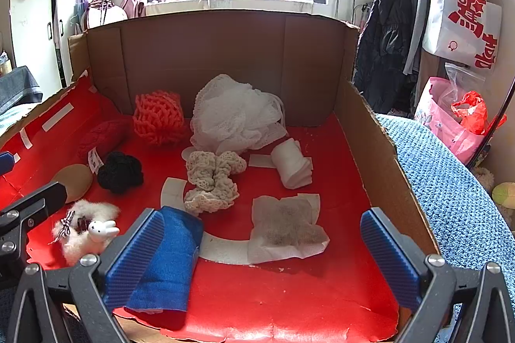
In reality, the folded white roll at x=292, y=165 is 0.03 metres wide.
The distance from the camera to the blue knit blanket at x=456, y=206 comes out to 0.18 metres.
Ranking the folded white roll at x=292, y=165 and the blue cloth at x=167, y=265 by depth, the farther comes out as the folded white roll.
